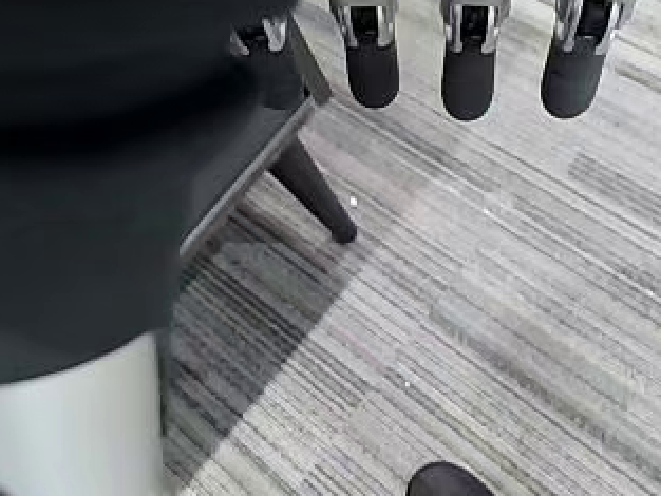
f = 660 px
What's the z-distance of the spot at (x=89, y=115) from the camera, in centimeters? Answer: 6.5 centimeters
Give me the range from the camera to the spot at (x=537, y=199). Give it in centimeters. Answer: 63.7 centimeters
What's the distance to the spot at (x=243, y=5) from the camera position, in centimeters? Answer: 7.2 centimeters
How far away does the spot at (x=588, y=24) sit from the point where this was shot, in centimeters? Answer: 13.4 centimeters
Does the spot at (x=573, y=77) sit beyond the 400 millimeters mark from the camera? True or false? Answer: False
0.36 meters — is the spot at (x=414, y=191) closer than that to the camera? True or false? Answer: False
